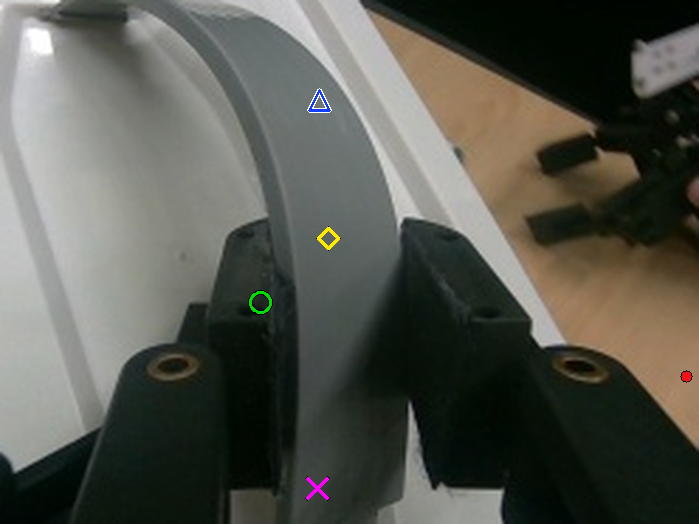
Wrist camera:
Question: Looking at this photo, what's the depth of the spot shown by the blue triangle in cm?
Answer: 10.2 centimetres

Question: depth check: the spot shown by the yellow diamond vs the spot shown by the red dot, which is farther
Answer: the spot shown by the red dot

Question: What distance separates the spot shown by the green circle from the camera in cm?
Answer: 8.1 centimetres

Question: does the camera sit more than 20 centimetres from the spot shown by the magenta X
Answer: no

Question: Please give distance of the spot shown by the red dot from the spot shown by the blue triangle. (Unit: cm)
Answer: 35.5 centimetres

